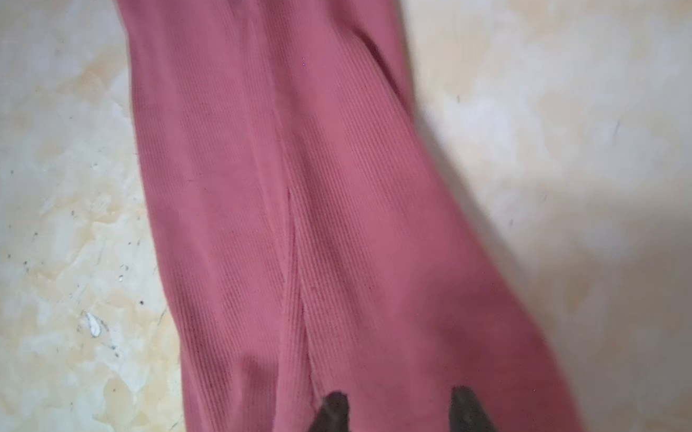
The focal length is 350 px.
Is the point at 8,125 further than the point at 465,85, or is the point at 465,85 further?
the point at 8,125

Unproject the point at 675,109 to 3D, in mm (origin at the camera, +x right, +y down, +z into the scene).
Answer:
(114, -35, 107)

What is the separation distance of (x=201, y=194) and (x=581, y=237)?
0.564ft

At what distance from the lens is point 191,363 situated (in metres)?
0.180

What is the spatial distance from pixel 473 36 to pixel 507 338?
11.5cm

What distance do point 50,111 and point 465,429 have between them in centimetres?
32.6

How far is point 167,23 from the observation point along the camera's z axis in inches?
8.60

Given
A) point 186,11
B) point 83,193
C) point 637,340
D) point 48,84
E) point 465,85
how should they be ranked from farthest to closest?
point 48,84 > point 83,193 > point 186,11 > point 465,85 > point 637,340

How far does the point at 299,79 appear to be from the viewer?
160 mm

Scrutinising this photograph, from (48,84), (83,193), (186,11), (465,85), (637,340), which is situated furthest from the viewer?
(48,84)

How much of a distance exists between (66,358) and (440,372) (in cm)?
23.2

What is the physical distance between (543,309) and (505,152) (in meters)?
0.058

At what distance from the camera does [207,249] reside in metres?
0.184

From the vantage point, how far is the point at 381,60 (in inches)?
5.95

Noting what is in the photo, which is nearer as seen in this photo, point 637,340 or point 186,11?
point 637,340

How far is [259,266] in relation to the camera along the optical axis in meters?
0.168

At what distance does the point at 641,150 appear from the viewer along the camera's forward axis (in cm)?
11.1

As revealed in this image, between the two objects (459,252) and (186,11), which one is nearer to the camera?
(459,252)

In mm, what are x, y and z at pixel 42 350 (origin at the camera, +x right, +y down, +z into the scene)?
(-186, 79, 252)

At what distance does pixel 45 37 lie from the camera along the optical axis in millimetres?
293

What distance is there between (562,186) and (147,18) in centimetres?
24.4

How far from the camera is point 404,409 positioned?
0.132m

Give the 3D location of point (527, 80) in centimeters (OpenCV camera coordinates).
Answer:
(7.2, -5.1, 13.1)
